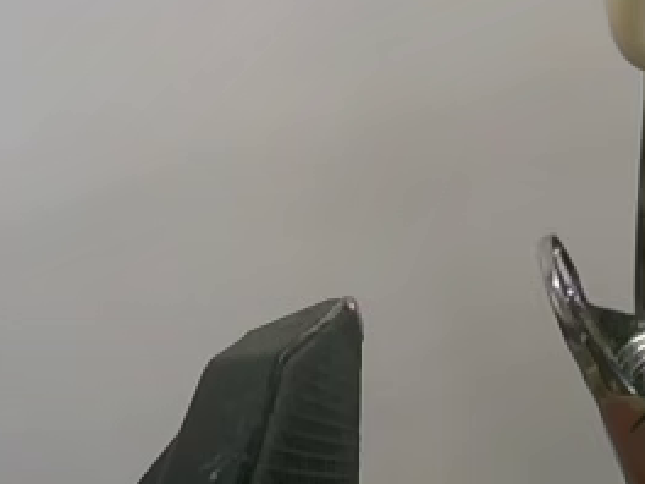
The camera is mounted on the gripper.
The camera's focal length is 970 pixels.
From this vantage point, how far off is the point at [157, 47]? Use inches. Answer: Roughly 24.8 in from the viewpoint.
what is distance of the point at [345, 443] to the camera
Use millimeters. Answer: That's 98 mm.
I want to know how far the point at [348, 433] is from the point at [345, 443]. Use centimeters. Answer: Just about 0.2 cm.
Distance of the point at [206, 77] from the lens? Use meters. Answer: Depth: 0.637 m.
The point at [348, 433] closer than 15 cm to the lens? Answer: Yes
